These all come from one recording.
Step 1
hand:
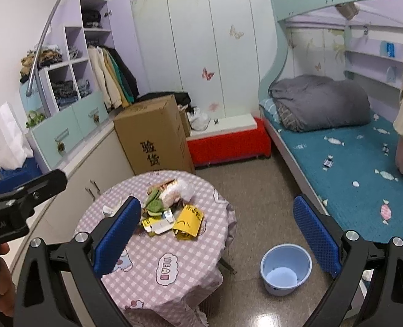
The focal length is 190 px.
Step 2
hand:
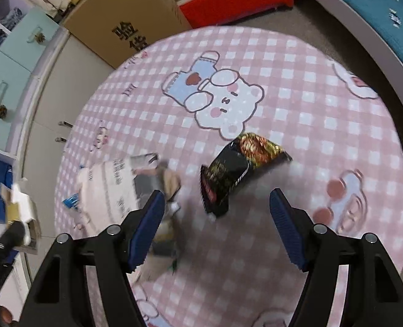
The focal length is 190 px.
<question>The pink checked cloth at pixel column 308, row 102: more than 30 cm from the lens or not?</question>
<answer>nope</answer>
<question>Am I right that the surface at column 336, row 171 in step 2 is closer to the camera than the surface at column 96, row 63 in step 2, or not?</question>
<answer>yep</answer>
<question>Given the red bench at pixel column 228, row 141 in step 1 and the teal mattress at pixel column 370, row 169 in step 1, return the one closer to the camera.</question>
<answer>the teal mattress</answer>
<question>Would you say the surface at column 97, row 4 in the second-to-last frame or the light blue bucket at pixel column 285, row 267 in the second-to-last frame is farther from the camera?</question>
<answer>the surface at column 97, row 4 in the second-to-last frame</answer>
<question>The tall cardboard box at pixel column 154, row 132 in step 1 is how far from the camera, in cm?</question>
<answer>132.6 cm</answer>
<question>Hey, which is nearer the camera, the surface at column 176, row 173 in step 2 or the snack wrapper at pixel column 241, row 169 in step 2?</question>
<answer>the snack wrapper at pixel column 241, row 169 in step 2</answer>
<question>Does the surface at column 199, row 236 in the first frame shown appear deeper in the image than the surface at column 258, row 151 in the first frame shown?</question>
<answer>nope</answer>
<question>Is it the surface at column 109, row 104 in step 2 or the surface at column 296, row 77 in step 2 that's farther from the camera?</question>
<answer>the surface at column 109, row 104 in step 2</answer>
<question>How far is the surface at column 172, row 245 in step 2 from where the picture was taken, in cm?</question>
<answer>15.9 cm</answer>
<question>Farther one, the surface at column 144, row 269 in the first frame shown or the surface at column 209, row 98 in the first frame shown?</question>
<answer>the surface at column 209, row 98 in the first frame shown</answer>
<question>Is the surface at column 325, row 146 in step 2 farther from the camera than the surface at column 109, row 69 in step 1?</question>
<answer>nope</answer>
